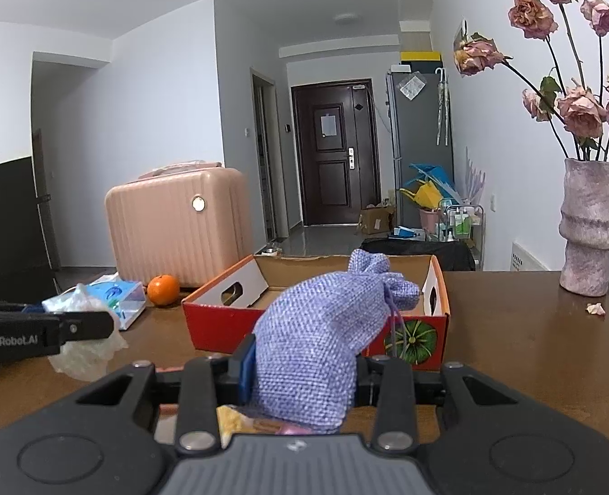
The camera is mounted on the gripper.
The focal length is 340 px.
Checking: how far is pixel <257, 289> from my camera right now in metres? approx. 0.60 m
What's the length of the vector from pixel <161, 47> to pixel <73, 211> in metres? approx. 2.24 m
is pixel <147, 170> closer than 6 m to the camera
Return a boolean. true
Find the depth of pixel <260, 183>. Report lengths in metres. approx. 3.75 m
Say the depth of pixel <134, 189>. Report lengths in metres. approx. 0.62 m
